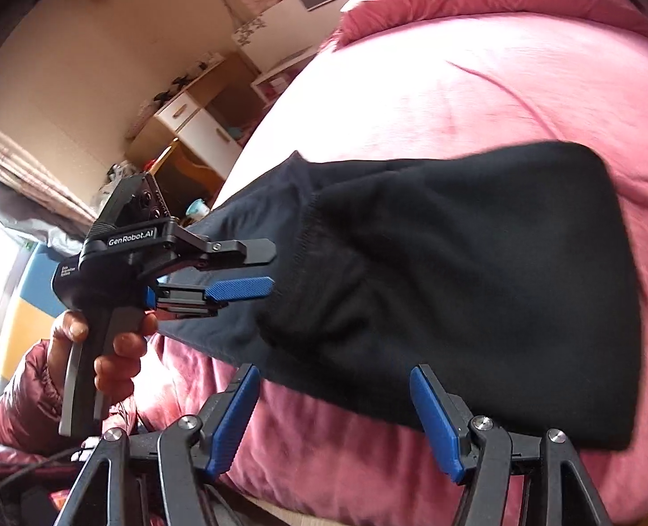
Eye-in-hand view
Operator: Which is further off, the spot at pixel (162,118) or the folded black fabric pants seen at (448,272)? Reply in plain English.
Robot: Given the spot at pixel (162,118) and the folded black fabric pants seen at (448,272), the farther one from the lens is the spot at pixel (162,118).
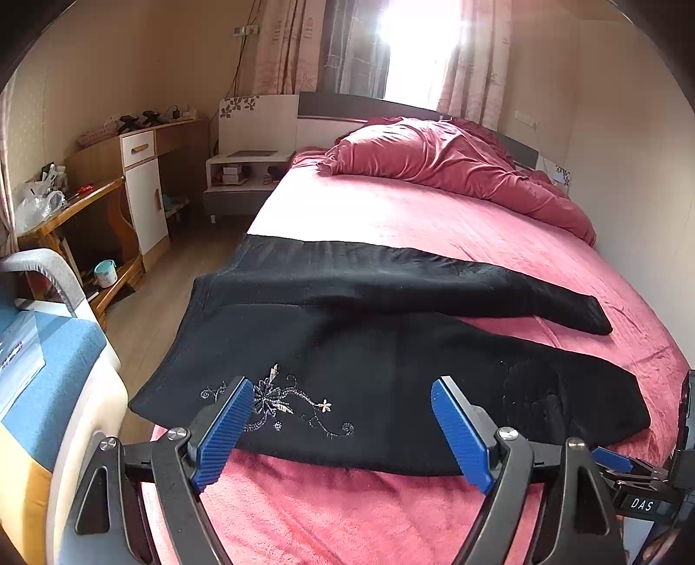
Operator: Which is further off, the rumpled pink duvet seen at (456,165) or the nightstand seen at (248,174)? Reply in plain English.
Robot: Given the rumpled pink duvet seen at (456,165) and the nightstand seen at (248,174), the farther one from the lens is the nightstand.
